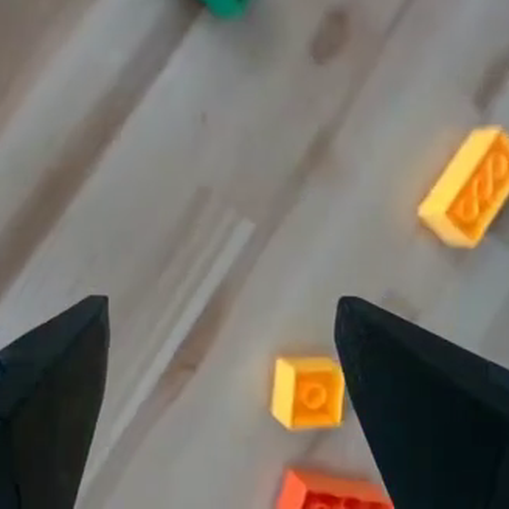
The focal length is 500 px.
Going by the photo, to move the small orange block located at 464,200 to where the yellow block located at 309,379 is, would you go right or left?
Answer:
left
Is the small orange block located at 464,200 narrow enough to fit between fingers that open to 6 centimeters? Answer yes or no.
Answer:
yes
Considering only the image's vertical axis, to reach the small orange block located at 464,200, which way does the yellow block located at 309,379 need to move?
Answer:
up
